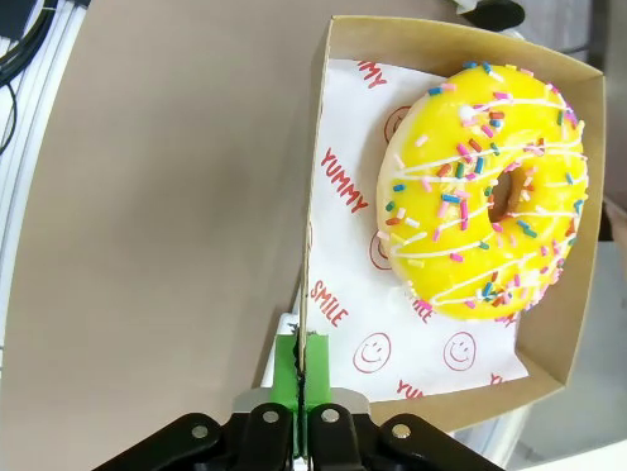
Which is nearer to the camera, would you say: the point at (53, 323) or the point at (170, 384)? Should be the point at (53, 323).
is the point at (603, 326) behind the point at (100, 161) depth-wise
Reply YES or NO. YES.
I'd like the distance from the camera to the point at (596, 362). Around 265.1 centimetres.
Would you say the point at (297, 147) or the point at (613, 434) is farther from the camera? The more distant is the point at (613, 434).
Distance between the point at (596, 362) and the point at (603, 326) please Estimated: 27.5 centimetres.
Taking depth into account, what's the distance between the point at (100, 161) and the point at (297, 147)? About 18.6 centimetres, straight-line.
